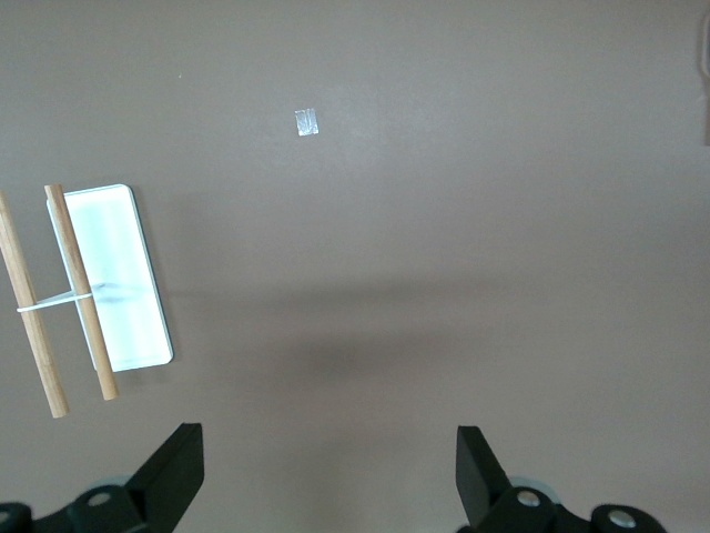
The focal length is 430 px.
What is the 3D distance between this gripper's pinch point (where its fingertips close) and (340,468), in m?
0.50

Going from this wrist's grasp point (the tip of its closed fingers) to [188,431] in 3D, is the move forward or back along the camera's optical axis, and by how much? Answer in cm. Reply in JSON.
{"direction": "back", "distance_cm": 2.3}

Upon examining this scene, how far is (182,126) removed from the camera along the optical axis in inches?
20.98

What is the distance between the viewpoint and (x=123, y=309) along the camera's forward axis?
0.57 m

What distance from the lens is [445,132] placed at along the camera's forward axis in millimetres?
534

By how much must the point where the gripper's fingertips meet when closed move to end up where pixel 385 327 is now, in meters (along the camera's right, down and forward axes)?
(0.047, 0.012, 0.413)

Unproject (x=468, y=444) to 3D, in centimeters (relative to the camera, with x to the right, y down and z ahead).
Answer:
(3.4, 5.4, 13.4)

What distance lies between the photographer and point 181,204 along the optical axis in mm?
550

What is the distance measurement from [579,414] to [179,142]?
0.65 meters

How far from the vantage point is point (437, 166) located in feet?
1.78

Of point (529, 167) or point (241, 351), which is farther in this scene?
point (241, 351)

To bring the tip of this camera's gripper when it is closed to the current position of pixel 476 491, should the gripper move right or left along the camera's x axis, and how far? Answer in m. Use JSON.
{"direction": "right", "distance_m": 0.044}

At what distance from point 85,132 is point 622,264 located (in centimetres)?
71.0

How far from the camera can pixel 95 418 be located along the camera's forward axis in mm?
599

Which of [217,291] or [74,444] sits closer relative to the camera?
[217,291]

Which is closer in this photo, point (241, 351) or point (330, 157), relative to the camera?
point (330, 157)

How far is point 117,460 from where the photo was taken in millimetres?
611

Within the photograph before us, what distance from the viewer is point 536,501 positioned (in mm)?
102

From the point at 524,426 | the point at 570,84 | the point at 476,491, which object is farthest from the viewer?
the point at 524,426

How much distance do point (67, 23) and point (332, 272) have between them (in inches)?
17.23

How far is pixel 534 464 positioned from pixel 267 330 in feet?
1.39

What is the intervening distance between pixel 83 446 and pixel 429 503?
50.4 cm

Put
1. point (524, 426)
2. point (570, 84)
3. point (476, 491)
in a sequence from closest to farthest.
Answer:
point (476, 491) → point (570, 84) → point (524, 426)

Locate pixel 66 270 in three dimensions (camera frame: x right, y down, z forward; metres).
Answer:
(-0.386, -0.001, 0.563)

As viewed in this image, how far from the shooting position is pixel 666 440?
1.985ft

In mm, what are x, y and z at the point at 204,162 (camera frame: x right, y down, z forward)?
(-194, -137, 541)

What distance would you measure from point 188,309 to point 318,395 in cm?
21.3
